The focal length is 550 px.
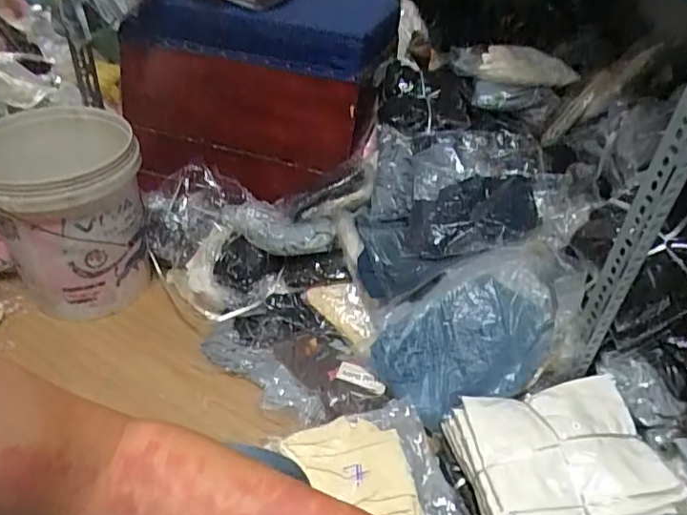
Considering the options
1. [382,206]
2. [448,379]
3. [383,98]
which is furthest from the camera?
[383,98]

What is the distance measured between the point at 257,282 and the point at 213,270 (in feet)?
0.306

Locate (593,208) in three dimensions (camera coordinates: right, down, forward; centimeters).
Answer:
(39.9, -7.8, 89.8)

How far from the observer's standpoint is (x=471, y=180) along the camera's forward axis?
108.2 centimetres

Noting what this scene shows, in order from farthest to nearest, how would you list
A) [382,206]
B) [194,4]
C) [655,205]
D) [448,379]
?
[194,4]
[382,206]
[448,379]
[655,205]

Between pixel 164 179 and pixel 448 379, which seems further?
pixel 164 179

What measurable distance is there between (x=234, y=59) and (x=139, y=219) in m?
0.415

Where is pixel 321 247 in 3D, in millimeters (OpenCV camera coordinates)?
(-45, -20, 1094)

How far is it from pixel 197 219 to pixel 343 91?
419 millimetres

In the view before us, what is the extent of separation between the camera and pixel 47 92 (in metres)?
1.403

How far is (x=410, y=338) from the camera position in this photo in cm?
95.1

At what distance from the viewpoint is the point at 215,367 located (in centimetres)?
106.5

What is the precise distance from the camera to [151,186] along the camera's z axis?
1.317 metres

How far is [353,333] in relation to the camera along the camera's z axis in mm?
1061

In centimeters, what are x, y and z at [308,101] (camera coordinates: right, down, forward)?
(-7.6, -33.7, 119.7)

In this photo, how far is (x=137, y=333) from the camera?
1145 millimetres

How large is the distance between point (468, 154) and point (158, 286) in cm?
72.7

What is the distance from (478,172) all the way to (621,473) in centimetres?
60.1

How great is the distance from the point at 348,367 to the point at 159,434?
26.37 inches

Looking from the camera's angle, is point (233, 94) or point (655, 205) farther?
point (233, 94)

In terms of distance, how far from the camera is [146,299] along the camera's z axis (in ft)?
3.905

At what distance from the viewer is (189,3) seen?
1189 mm
